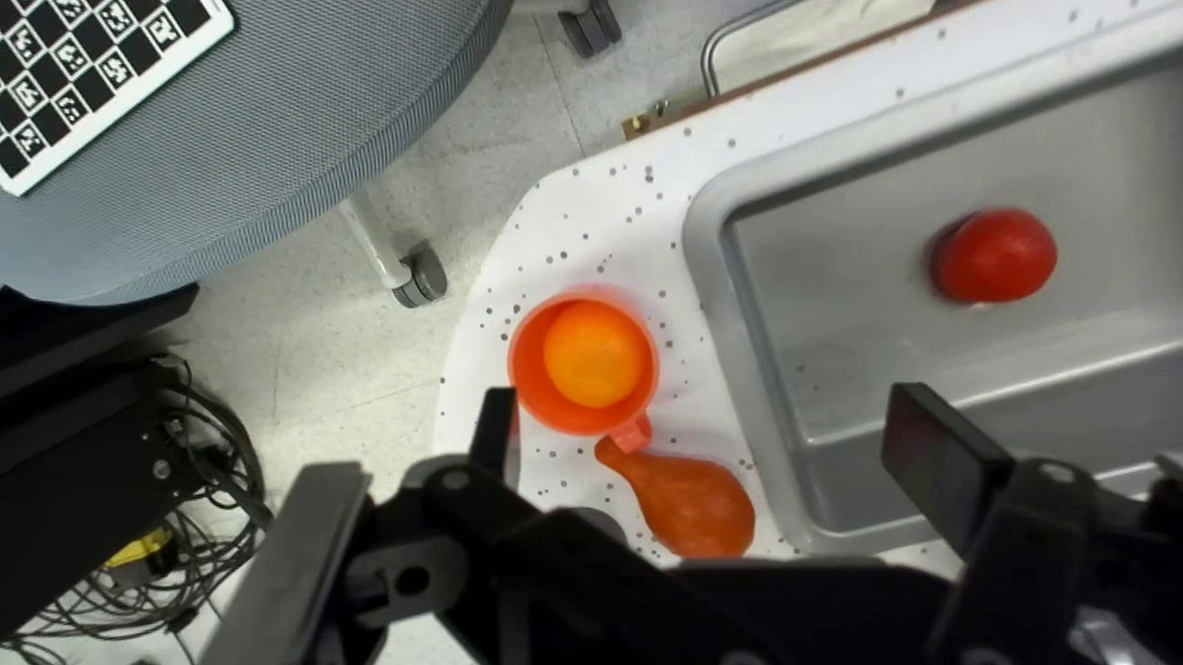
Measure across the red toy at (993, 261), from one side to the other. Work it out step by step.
True span ≈ 4.2 cm
Edges: (993, 207), (993, 303)
Apparent span = 303 − 207 = 96 px
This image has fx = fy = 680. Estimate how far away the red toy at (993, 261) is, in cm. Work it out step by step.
Depth = focal length × true span ÷ apparent span = 680 × 4.2 ÷ 96 = 29.8 cm
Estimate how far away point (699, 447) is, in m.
0.30
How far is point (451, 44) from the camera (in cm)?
37.3
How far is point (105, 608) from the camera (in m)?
1.12
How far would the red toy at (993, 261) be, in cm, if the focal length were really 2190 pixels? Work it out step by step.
Depth = focal length × true span ÷ apparent span = 2190 × 4.2 ÷ 96 = 95.8 cm
